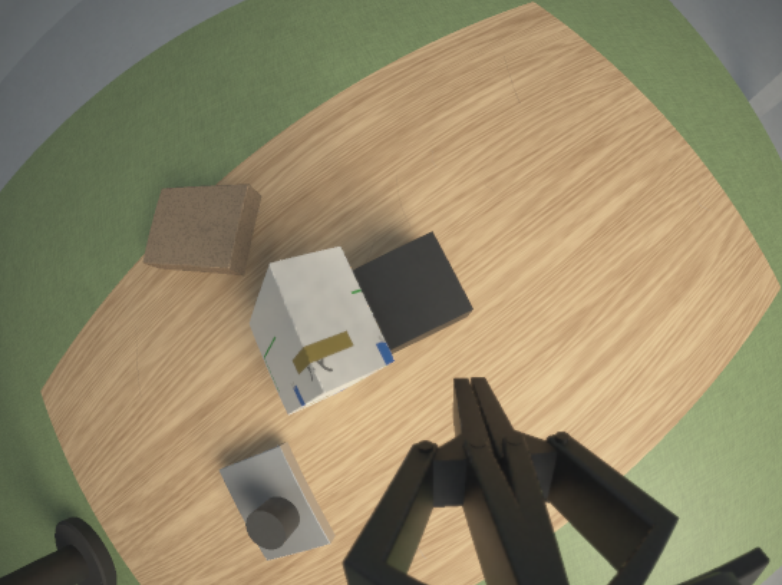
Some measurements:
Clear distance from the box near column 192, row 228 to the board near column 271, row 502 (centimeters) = 12.0cm
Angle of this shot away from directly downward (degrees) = 12°
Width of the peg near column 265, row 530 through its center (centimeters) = 2.7cm
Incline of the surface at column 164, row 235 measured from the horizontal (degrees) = 0°
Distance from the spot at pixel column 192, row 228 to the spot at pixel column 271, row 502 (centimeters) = 19.4cm
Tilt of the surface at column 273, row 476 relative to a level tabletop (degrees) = 0°
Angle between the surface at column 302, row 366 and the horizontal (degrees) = 52°
